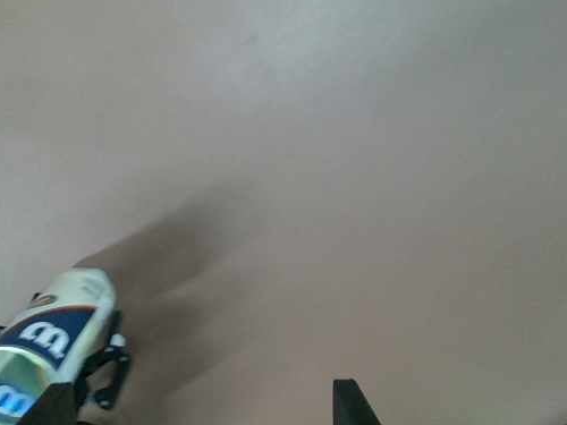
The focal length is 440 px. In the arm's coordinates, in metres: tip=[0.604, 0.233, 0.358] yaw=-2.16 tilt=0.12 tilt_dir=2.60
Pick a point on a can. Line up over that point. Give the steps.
Can: pixel (43, 348)
Where the gripper would land: (219, 208)
Gap right in the image: about -0.136 m
Gap up in the image: about -0.073 m
Image right, in the arm's axes = (cos(yaw), sin(yaw)) = (cos(-2.16), sin(-2.16)) = (-0.556, -0.831)
Image up, in the arm's axes = (-sin(yaw), cos(yaw)) = (0.831, -0.556)
Move = gap right * image right + gap up * image up = -0.136 * (-0.556, -0.831) + (-0.073) * (0.831, -0.556) = (0.015, 0.154) m
Goal = tip + move = (0.604, 0.233) + (0.015, 0.154) = (0.619, 0.387) m
Length of the move = sqrt(0.015^2 + 0.154^2) = 0.155 m
Lined up before the move (within 0.02 m)? 0.155 >= 0.02, so no
